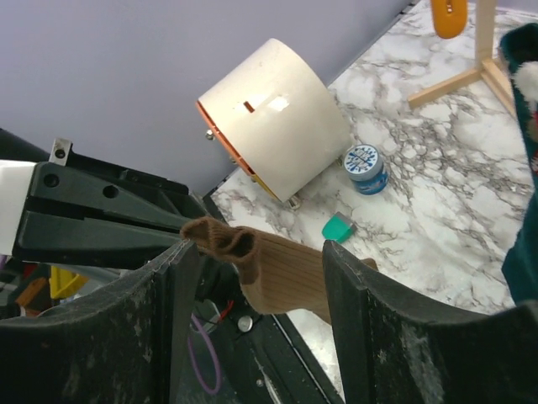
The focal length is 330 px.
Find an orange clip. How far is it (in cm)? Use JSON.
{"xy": [450, 17], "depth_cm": 15.3}
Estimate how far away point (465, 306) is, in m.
0.45
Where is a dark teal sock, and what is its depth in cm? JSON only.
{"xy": [518, 50], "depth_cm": 14.4}
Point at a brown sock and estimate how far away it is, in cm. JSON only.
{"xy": [281, 271], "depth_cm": 19.3}
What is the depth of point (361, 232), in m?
0.58
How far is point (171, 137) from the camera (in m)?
0.72
